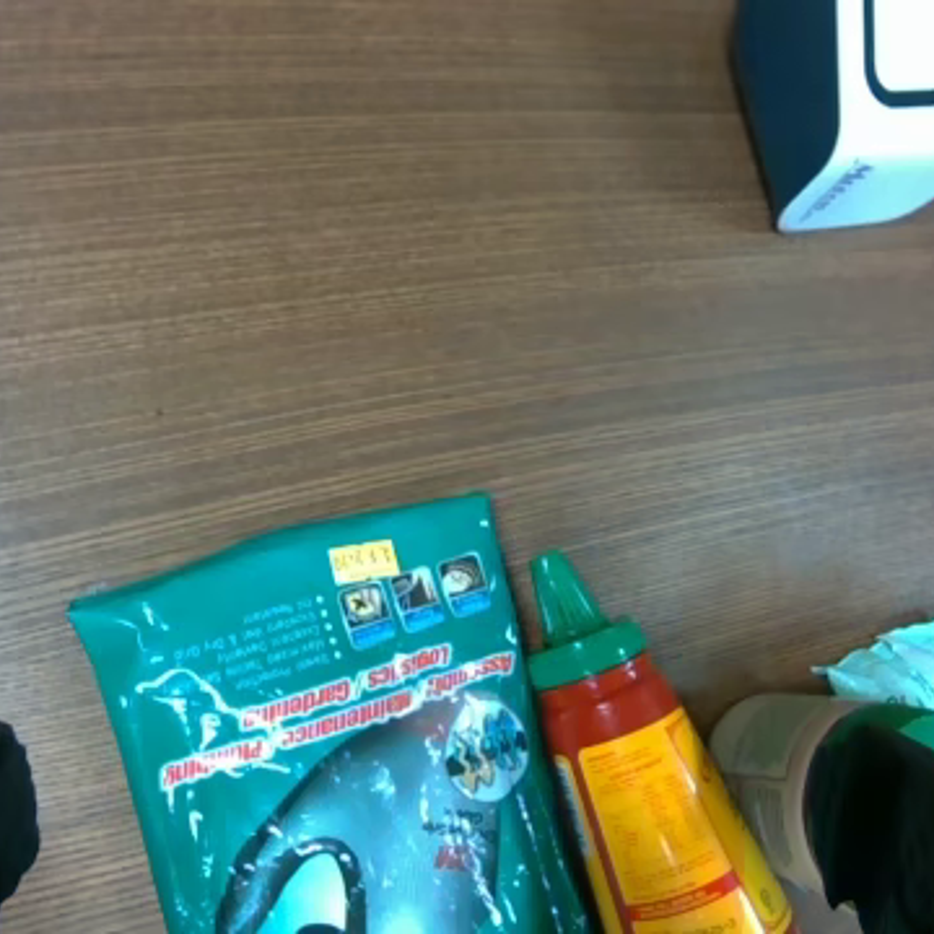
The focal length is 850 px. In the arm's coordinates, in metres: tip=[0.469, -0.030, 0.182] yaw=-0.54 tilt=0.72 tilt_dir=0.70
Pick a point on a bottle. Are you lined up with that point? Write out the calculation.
Bottle: at (683, 880)
Where the gripper would land if it went straight down: (280, 694)
Gap right in the picture: about 0.120 m
Gap up in the picture: about -0.054 m
Picture right, in the arm's axes = (cos(yaw), sin(yaw)) = (cos(-0.54), sin(-0.54)) = (0.858, -0.514)
Picture up, in the arm's axes = (-sin(yaw), cos(yaw)) = (0.514, 0.858)
Move = gap right * picture right + gap up * picture up = 0.120 * (0.858, -0.514) + (-0.054) * (0.514, 0.858) = (0.075, -0.108) m
Goal = tip + move = (0.469, -0.030) + (0.075, -0.108) = (0.544, -0.138) m
Distance to move = sqrt(0.075^2 + (-0.108)^2) = 0.131 m
Lined up (within 0.02 m)? 0.131 >= 0.02, so no
